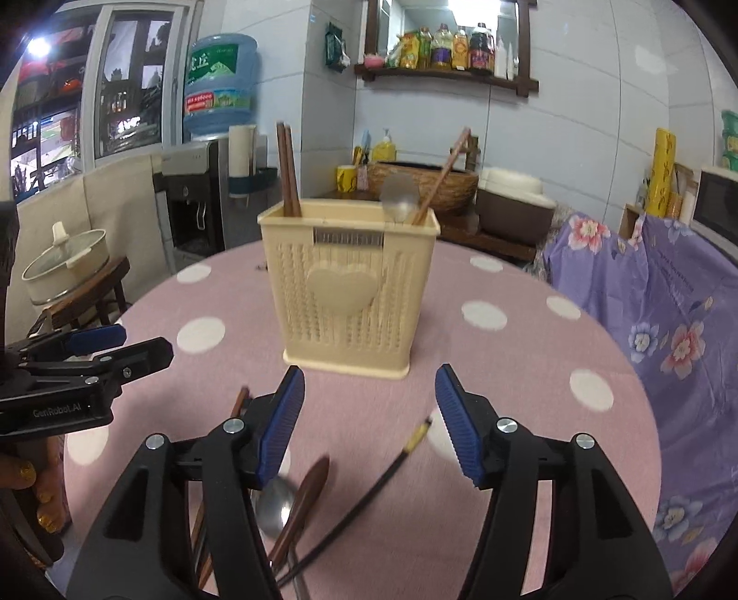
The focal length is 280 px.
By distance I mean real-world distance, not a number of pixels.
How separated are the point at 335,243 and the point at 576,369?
32.8cm

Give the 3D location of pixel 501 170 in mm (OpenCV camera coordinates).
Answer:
(343, -331, 627)

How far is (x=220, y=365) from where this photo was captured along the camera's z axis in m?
0.273

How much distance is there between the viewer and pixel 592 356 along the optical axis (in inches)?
12.01

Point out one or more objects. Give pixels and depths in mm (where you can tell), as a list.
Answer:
- cream plastic utensil holder (350, 281): 224 mm
- floral purple cloth (669, 296)
- water dispenser (207, 184)
- brown chopstick (444, 174): 243 mm
- pot (65, 268)
- wooden spoon (304, 498): 149 mm

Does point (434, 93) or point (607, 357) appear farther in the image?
point (434, 93)

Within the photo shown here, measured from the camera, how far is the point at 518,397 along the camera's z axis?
254 millimetres

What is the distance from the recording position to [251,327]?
0.333 meters

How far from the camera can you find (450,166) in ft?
0.792

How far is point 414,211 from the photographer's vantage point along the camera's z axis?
24.8cm

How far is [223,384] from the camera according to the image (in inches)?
9.87

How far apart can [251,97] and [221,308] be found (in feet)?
2.961

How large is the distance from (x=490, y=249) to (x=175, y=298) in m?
0.740

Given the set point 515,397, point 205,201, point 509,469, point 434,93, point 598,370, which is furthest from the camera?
point 434,93

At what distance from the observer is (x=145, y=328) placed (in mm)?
307

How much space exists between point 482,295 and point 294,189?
0.329 meters

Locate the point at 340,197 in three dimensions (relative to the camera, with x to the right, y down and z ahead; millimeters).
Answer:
(-109, -380, 1022)

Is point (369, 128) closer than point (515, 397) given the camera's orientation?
No
